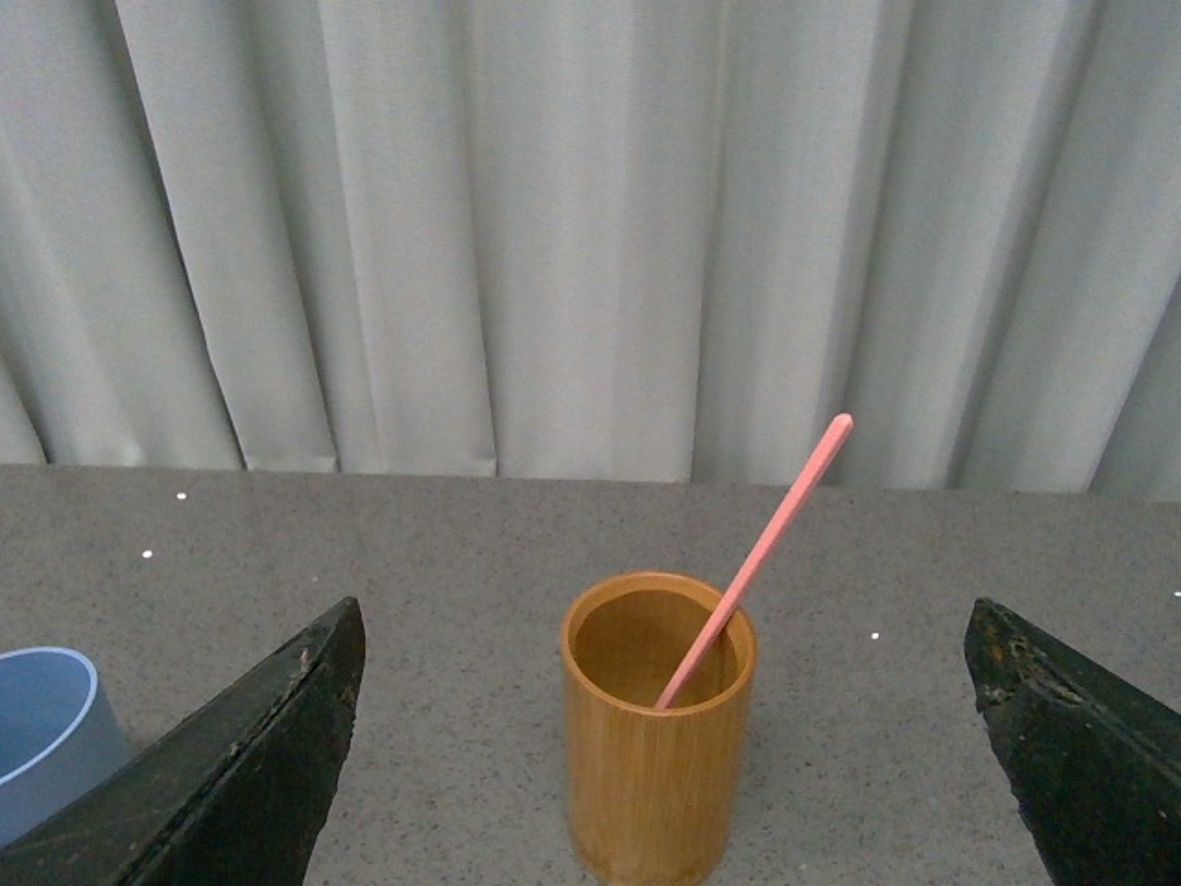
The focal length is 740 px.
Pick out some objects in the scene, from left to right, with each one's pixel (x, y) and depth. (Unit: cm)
- blue cup: [52, 789], 28.7 cm
- orange wooden cup: [650, 790], 29.7 cm
- gray curtain: [676, 239], 53.6 cm
- pink stick: [840, 427], 28.2 cm

